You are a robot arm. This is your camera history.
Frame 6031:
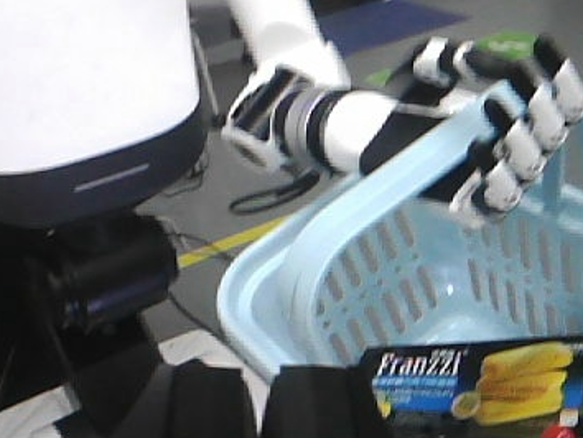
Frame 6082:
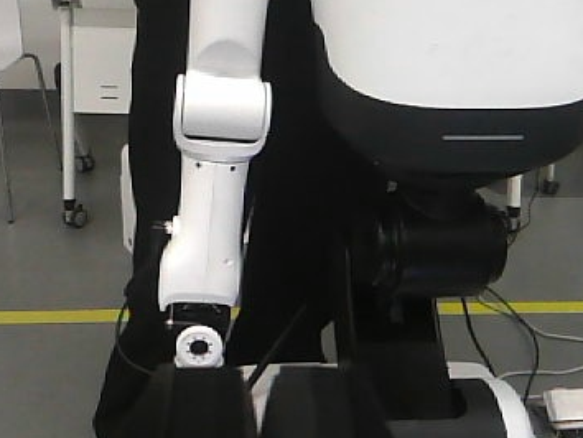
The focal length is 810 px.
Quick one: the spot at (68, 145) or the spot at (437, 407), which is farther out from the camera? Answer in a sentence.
Checking the spot at (437, 407) against the spot at (68, 145), the farther from the camera turns out to be the spot at (68, 145).
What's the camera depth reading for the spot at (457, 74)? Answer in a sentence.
Relative to the camera, the spot at (457, 74) sits at a depth of 73.0 centimeters.
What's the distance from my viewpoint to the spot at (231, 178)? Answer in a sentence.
Relative to the camera, the spot at (231, 178) sits at a depth of 84.4 centimeters.
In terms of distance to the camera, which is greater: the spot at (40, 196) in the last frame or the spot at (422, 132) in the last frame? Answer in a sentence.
Out of the spot at (40, 196) in the last frame and the spot at (422, 132) in the last frame, the one further from the camera is the spot at (40, 196) in the last frame.
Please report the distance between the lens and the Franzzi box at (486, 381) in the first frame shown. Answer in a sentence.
From the lens, the Franzzi box at (486, 381) in the first frame shown is about 54.9 centimeters away.
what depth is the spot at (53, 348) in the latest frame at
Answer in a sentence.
As far as I can tell, the spot at (53, 348) in the latest frame is 185.4 centimeters from the camera.
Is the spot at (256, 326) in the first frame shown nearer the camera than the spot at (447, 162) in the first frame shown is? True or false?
False.
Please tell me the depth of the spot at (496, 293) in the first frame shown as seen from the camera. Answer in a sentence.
The distance between the lens and the spot at (496, 293) in the first frame shown is 64.8 centimeters.
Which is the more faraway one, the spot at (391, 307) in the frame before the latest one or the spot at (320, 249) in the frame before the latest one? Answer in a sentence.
Of the spot at (391, 307) in the frame before the latest one and the spot at (320, 249) in the frame before the latest one, the camera is farther from the spot at (391, 307) in the frame before the latest one.
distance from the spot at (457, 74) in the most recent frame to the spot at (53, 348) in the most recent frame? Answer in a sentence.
The Euclidean distance from the spot at (457, 74) in the most recent frame to the spot at (53, 348) in the most recent frame measures 138.8 centimeters.
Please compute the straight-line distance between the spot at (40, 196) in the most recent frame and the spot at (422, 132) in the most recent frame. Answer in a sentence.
The spot at (40, 196) in the most recent frame and the spot at (422, 132) in the most recent frame are 210.7 centimeters apart.
